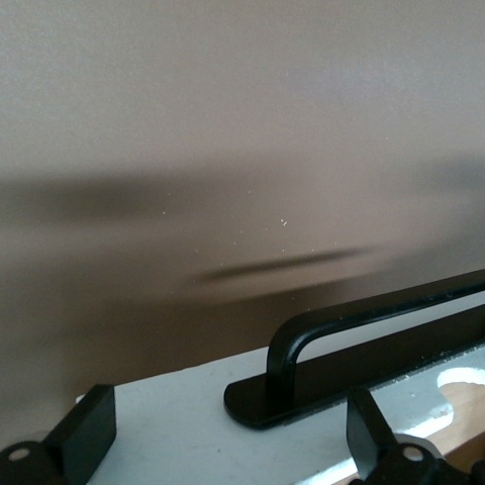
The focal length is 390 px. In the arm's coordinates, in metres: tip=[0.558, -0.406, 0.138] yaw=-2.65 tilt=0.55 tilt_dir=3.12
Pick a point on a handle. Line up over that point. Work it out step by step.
Handle: pixel (322, 322)
Where the gripper would land: (233, 394)
Gap right in the image ≈ 0.043 m
Gap up in the image ≈ 0.023 m
Image right, in the arm's axes = (cos(yaw), sin(yaw)) = (cos(-2.65), sin(-2.65)) = (-0.882, -0.472)
Image up, in the arm's axes = (-sin(yaw), cos(yaw)) = (0.472, -0.882)
Move = gap right · image right + gap up · image up = 0.043 · (-0.882, -0.472) + 0.023 · (0.472, -0.882) = (-0.027, -0.041) m
Target = tip + move = (0.558, -0.406) + (-0.027, -0.041) = (0.531, -0.447) m
Distance to move = √((-0.027)² + (-0.041)²) = 0.049 m
Lined up before moving (within 0.02 m)? 0.049 ≥ 0.02, so no
